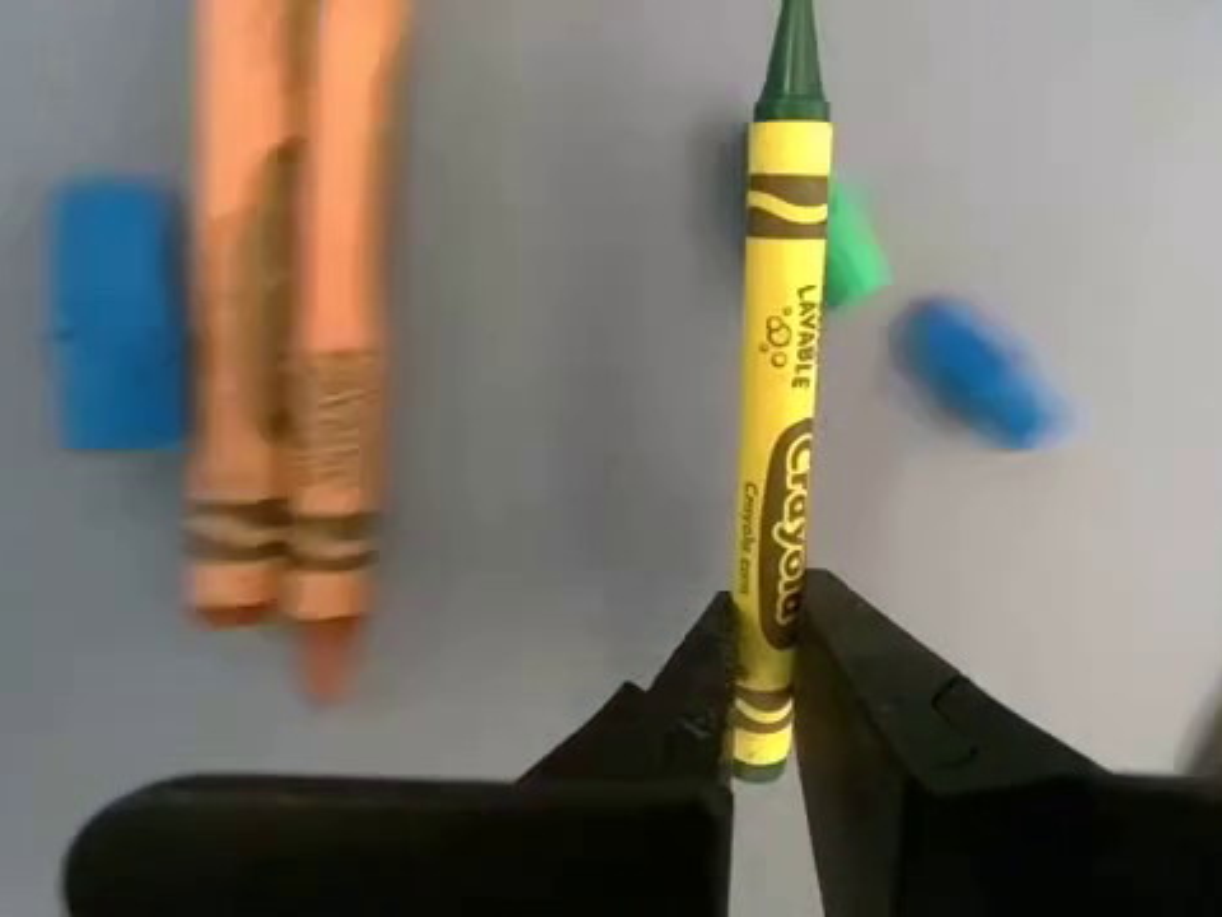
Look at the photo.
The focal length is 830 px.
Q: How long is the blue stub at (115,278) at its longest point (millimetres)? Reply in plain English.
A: At full length, the blue stub at (115,278) measures close to 26 mm.
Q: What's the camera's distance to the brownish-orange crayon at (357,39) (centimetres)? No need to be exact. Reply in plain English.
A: In camera coordinates, the brownish-orange crayon at (357,39) has a depth of 8 cm.
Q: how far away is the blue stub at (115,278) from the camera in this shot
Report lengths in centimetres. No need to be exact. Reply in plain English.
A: The distance from the camera to the blue stub at (115,278) is 8 cm.
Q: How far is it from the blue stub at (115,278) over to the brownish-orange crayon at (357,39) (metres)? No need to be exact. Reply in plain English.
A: A straight line from the blue stub at (115,278) to the brownish-orange crayon at (357,39) would be 0.03 m long.
